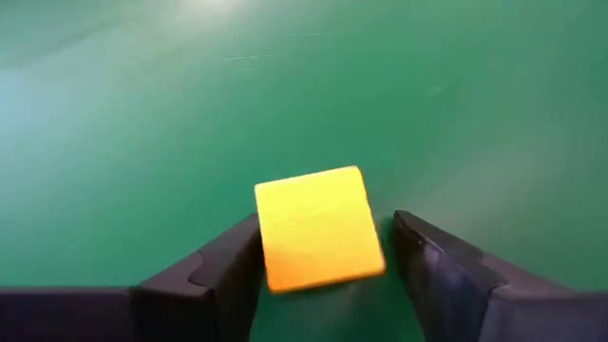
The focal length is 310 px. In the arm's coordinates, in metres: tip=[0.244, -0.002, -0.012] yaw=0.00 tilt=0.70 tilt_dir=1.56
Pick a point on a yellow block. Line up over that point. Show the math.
Yellow block: at (318, 228)
Spot straight below the gripper: (334, 227)
Error right in the picture ≈ -0.007 m
Error up in the picture ≈ -0.006 m
Picture right, in the arm's axes = (cos(yaw), sin(yaw)) = (cos(0.00), sin(0.00)) = (1.000, 0.000)
Picture up, in the arm's axes = (-sin(yaw), cos(yaw)) = (0.000, 1.000)
Move = error right * picture right + error up * picture up = -0.007 * (1.000, 0.000) + (-0.006) * (0.000, 1.000) = (-0.007, -0.006) m
Target = tip + move = (0.244, -0.002) + (-0.007, -0.006) = (0.237, -0.008) m
Length of the move = sqrt((-0.007)^2 + (-0.006)^2) = 0.009 m
Lined up already (within 0.02 m)? 0.009 < 0.02, so yes
